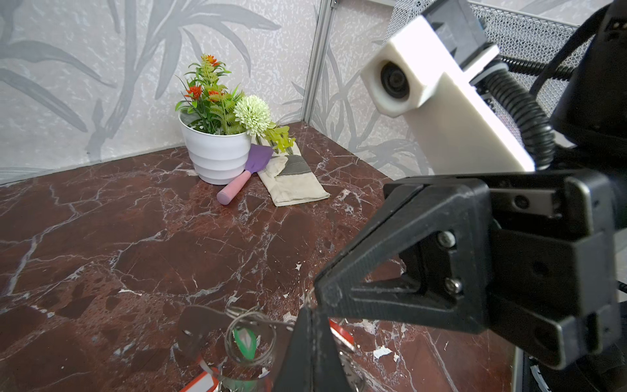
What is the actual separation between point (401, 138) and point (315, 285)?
0.636 m

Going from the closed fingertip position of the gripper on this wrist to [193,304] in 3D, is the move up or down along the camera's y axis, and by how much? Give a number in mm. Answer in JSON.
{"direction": "down", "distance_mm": 81}

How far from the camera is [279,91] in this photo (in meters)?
0.711

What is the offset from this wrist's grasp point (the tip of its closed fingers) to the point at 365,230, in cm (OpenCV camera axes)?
(2.9, -3.4, 2.2)

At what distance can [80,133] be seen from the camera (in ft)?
1.358

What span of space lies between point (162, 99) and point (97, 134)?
135 mm

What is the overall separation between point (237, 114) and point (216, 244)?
206mm

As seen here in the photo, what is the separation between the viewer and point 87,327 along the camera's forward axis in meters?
0.243

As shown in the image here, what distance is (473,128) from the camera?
10.5cm

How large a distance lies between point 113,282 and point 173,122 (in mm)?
368

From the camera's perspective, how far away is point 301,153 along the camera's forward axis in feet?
2.051

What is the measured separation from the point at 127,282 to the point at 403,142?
2.211ft

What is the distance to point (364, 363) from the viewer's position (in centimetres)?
28.0

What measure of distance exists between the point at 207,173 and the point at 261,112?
0.512 ft

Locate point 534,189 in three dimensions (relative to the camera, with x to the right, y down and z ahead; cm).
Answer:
(9.1, -0.2, 9.0)

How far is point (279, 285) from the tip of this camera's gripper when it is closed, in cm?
25.1

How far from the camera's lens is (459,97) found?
100 mm

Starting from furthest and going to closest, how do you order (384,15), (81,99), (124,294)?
(384,15)
(81,99)
(124,294)

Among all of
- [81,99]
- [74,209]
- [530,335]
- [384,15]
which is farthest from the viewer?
[384,15]

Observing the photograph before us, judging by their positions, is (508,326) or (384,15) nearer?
(508,326)

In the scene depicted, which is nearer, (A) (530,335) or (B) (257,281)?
(A) (530,335)

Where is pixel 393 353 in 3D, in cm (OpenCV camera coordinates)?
(10.9, 19.9, 29.6)

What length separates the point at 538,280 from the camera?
0.088m

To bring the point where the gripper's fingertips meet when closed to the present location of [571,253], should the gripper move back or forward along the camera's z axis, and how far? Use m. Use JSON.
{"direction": "back", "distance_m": 0.017}

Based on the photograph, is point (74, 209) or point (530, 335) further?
point (74, 209)

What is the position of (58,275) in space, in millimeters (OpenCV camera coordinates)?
(-315, 93, 273)

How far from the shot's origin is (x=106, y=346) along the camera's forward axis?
236 millimetres
